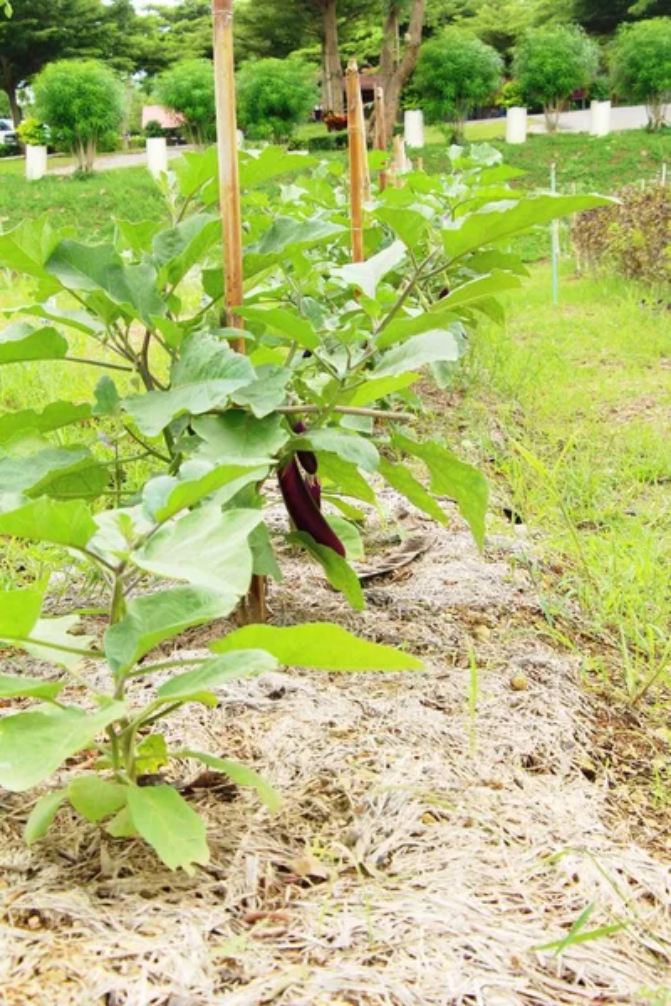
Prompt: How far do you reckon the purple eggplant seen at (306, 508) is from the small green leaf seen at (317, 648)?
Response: About 1.5 feet.

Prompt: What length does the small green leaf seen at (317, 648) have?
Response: It measures roughly 0.7 feet.

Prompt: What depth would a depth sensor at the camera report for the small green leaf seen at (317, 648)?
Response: It's 5.2 feet away.

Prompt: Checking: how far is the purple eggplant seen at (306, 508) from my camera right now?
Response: I'd say 6.6 feet.

